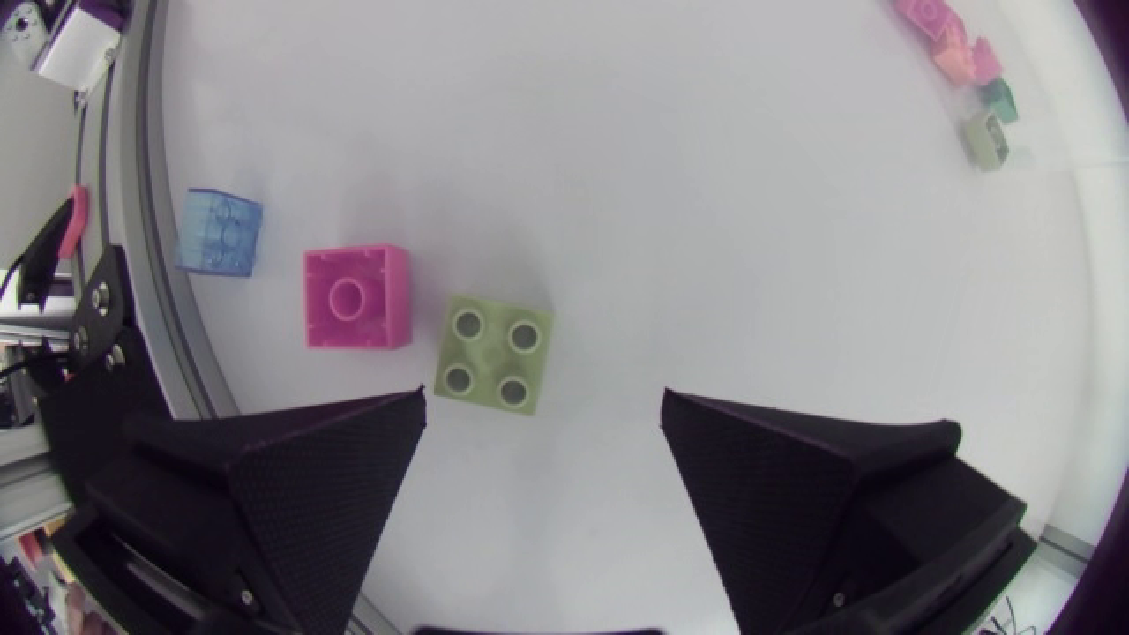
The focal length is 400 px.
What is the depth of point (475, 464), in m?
0.132
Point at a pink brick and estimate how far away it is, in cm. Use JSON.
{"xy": [357, 298], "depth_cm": 11.5}
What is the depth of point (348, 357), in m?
0.133
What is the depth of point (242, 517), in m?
0.034
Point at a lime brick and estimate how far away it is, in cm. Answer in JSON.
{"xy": [496, 355], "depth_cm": 11.2}
